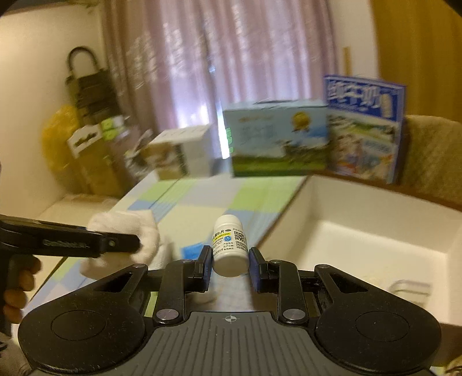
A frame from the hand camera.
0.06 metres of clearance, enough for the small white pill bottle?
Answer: Yes.
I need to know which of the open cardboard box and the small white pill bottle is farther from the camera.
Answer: The open cardboard box.
